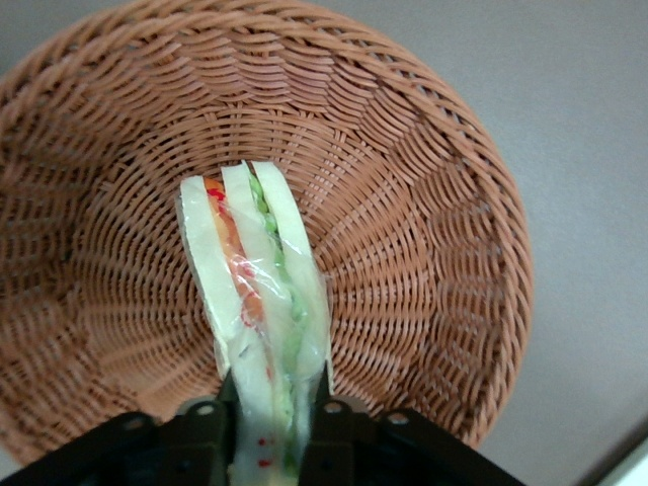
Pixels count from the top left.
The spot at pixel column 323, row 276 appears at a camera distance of 23 cm.
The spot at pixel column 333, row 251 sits 23 cm from the camera.
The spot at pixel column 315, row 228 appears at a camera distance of 22 cm.
